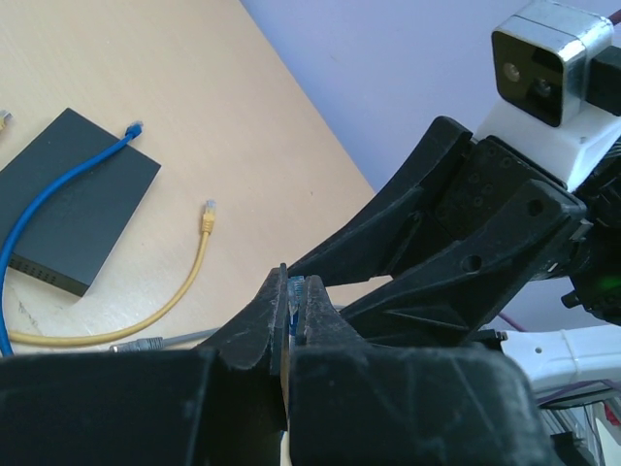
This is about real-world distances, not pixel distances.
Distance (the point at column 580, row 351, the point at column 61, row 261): 51.0 cm.
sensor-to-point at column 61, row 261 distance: 29.2 cm.
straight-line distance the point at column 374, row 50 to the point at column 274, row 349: 72.5 cm.
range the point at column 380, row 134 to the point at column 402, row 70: 12.0 cm.
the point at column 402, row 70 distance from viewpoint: 68.3 cm.
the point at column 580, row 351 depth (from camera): 40.7 cm.
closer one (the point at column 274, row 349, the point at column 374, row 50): The point at column 274, row 349.
